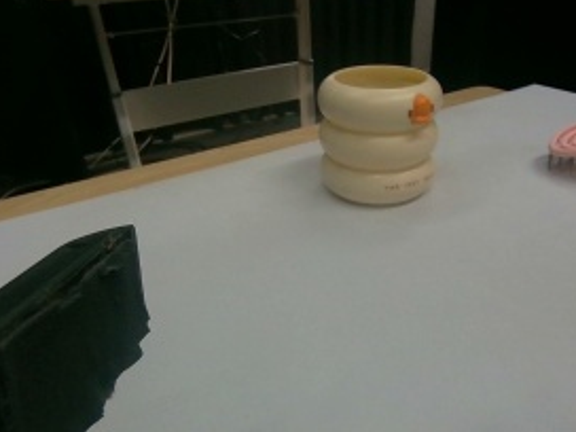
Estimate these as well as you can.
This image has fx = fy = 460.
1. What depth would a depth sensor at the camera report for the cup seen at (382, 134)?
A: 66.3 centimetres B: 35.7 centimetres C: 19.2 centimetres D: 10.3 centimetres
B
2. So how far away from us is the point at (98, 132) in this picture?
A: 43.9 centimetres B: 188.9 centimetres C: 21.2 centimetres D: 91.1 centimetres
B
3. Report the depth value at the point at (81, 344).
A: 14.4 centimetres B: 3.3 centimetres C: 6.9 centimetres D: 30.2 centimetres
C
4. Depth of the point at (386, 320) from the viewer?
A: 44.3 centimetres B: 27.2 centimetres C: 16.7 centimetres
B
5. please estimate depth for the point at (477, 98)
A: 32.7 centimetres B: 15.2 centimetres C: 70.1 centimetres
C
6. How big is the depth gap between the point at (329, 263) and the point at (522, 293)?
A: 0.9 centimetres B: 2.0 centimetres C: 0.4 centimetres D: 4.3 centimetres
D
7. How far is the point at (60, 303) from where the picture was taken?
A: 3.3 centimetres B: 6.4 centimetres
B
